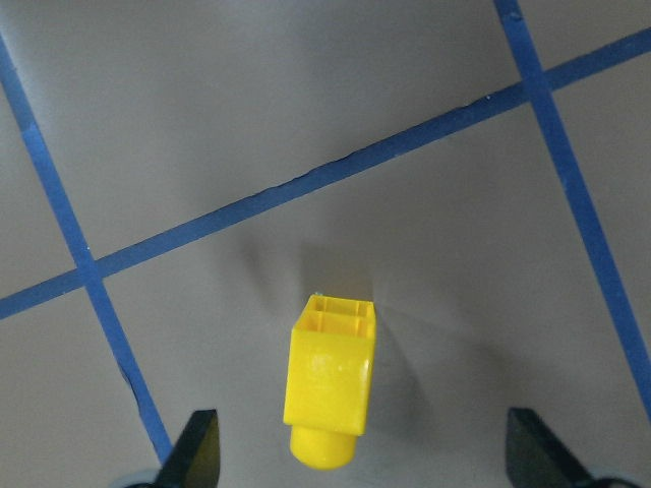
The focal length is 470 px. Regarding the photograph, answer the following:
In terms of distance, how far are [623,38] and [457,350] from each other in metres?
0.155

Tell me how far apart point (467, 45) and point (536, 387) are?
16.0 centimetres

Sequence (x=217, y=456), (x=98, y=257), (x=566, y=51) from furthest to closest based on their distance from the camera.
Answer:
(x=98, y=257)
(x=566, y=51)
(x=217, y=456)

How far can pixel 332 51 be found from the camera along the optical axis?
211 millimetres

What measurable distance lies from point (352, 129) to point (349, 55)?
33mm

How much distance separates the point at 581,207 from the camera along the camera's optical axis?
210mm

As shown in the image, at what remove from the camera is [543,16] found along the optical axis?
0.204m

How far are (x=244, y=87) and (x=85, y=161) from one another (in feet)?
0.278

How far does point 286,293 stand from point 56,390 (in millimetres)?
131

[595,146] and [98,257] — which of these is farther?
[98,257]

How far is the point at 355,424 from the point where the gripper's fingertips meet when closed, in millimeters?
12

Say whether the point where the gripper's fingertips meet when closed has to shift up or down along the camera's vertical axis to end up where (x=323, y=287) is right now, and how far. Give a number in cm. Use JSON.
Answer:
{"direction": "up", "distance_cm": 3.8}

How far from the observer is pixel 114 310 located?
0.233m

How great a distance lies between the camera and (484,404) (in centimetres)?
22.3

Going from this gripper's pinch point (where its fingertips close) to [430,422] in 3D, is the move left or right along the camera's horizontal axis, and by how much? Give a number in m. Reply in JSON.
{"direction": "right", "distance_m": 0.037}

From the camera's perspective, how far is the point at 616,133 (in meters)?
0.206

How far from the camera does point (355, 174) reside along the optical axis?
0.709ft

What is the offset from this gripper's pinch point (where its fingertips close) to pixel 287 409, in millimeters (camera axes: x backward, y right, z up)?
(-10, -27, -2)

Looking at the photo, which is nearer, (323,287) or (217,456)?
(217,456)

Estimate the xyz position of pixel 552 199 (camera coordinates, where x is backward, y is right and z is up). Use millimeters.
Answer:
(-211, 100, 20)

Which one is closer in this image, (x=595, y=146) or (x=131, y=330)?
(x=595, y=146)

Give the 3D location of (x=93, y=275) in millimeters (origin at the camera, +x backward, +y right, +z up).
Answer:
(-231, -116, -16)

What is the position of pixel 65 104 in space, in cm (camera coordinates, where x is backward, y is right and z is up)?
(-22.4, -12.6, 6.6)

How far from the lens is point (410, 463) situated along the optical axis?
0.229 metres

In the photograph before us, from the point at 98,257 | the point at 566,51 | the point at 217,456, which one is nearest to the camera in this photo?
the point at 217,456

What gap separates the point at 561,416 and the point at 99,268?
0.233 metres

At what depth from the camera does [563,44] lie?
204mm
